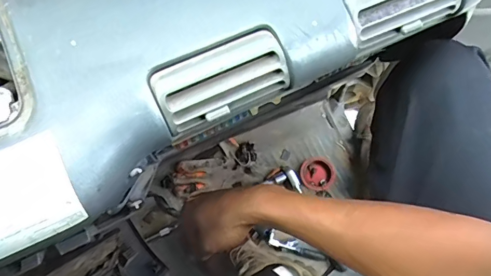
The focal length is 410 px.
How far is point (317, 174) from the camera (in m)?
0.928
